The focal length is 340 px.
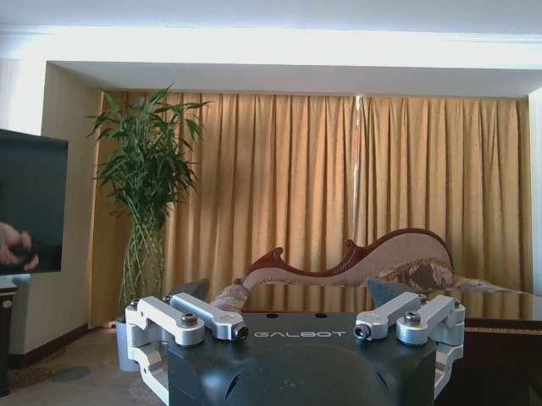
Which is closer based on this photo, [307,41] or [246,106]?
[307,41]

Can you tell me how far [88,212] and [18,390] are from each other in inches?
60.49

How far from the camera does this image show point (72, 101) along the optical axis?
2858 mm

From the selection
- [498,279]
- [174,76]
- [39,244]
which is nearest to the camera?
[39,244]

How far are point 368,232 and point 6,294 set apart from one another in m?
2.83

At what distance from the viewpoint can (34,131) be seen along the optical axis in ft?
8.21

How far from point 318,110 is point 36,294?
2.88m

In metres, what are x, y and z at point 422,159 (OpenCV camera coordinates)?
(1.463, -0.470, 3.252)

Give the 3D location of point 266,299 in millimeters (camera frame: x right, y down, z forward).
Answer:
(-22, 333, 1200)

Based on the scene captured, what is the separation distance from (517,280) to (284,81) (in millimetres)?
2831

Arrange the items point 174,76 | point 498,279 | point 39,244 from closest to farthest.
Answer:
point 39,244 < point 174,76 < point 498,279

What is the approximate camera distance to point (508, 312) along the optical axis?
1.09m

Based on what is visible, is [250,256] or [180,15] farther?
[250,256]

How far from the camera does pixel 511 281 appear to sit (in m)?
3.13

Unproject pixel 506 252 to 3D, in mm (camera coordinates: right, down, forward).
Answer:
(2234, 432, 3169)

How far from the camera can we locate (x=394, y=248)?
8.566 ft

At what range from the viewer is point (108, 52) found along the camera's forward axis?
2517 mm

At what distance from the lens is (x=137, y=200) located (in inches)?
98.24

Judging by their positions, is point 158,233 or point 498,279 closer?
point 158,233

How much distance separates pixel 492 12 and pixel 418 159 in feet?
4.42

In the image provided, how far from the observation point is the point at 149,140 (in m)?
2.55

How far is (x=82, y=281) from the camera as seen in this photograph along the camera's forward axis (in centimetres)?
307.7

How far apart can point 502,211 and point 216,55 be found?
2.98 metres
